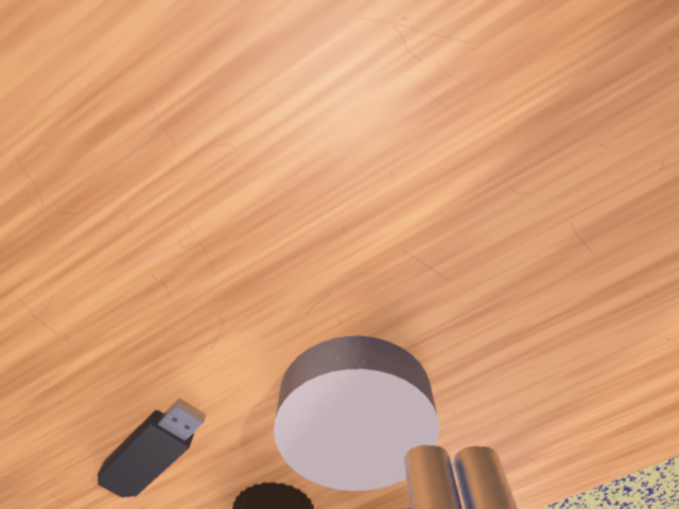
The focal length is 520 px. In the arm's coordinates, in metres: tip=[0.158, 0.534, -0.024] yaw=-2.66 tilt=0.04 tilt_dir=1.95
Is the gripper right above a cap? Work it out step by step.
Cap: at (354, 413)
Spot straight below the gripper: (420, 325)
Error right in the image ≈ -0.022 m
Error up in the image ≈ -0.022 m
Image right, in the arm's axes = (cos(yaw), sin(yaw)) = (cos(-2.66), sin(-2.66)) = (-0.886, -0.463)
Image up, in the arm's axes = (-sin(yaw), cos(yaw)) = (0.463, -0.886)
Move = error right × image right + error up × image up = -0.022 × (-0.886, -0.463) + (-0.022) × (0.463, -0.886) = (0.009, 0.030) m
Target = tip + move = (0.158, 0.534) + (0.009, 0.030) = (0.167, 0.564) m
Length of the move = √(0.009² + 0.030²) = 0.031 m
Lined up (within 0.02 m)? 0.031 ≥ 0.02, so no
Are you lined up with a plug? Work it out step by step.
Plug: at (150, 450)
Spot straight below the gripper: (420, 325)
Error right in the image ≈ -0.095 m
Error up in the image ≈ -0.052 m
Image right, in the arm's axes = (cos(yaw), sin(yaw)) = (cos(-2.66), sin(-2.66)) = (-0.886, -0.463)
Image up, in the arm's axes = (-sin(yaw), cos(yaw)) = (0.463, -0.886)
Move = error right × image right + error up × image up = -0.095 × (-0.886, -0.463) + (-0.052) × (0.463, -0.886) = (0.060, 0.090) m
Target = tip + move = (0.158, 0.534) + (0.060, 0.090) = (0.218, 0.624) m
Length of the move = √(0.060² + 0.090²) = 0.108 m
Lined up (within 0.02 m)? 0.108 ≥ 0.02, so no
